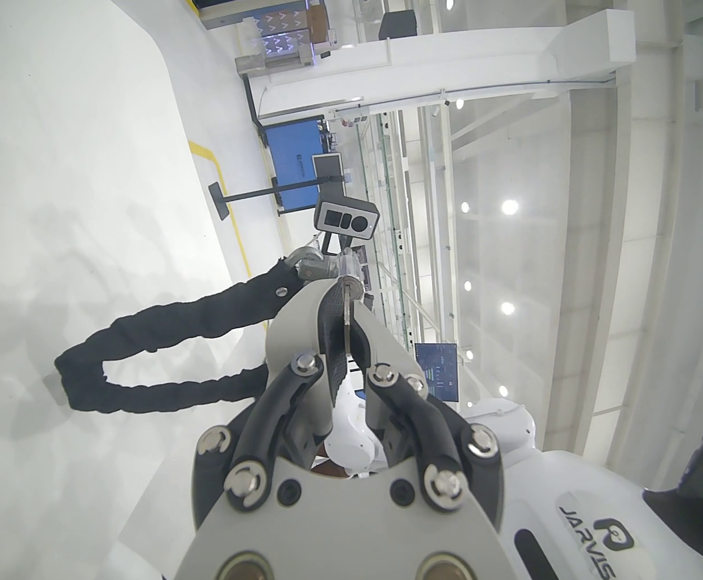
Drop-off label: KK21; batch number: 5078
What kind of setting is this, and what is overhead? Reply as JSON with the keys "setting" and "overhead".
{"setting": "large indoor hall", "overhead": "white ceiling with round lights"}
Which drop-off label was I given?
The drop-off label is KK21.
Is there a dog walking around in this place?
No, there isn't.
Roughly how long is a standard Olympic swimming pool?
An Olympic swimming pool is 50 metres long.
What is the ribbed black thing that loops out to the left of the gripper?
A sleeved cable or hose
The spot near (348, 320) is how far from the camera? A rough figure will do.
120 mm
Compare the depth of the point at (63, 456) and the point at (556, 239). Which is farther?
the point at (556, 239)
